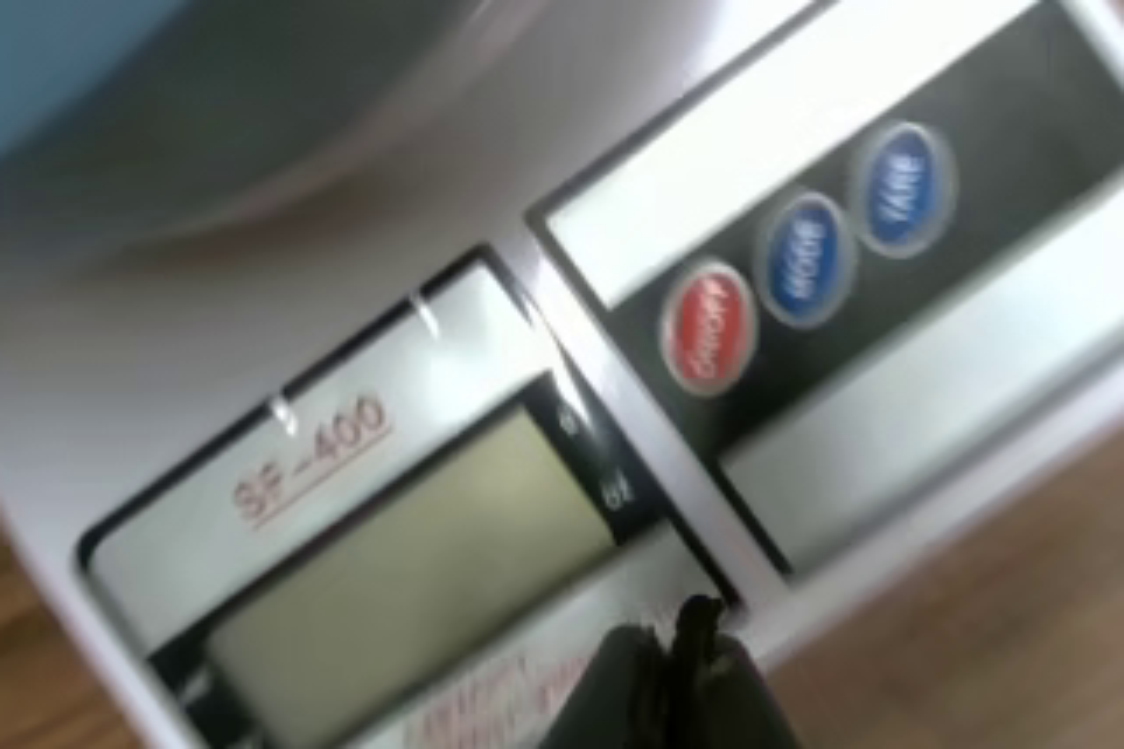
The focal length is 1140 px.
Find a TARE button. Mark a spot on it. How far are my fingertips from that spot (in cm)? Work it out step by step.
Where the fingertips would meet: pixel (675, 684), depth ≈ 9.5 cm
TARE button: pixel (803, 267), depth ≈ 13.7 cm
Forward = object depth − fingertip depth = 13.7 − 9.5 = 4.2 cm
Right of the fingertips ≈ 1.5 cm
Down from the fingertips ≈ -3.5 cm
Total distance = √(forward² + right² + down²) = √(4.2² + 1.5² + (-3.5)²) = 5.7 cm
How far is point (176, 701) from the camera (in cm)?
14.3
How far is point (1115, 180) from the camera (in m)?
0.135
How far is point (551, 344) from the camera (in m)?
0.140
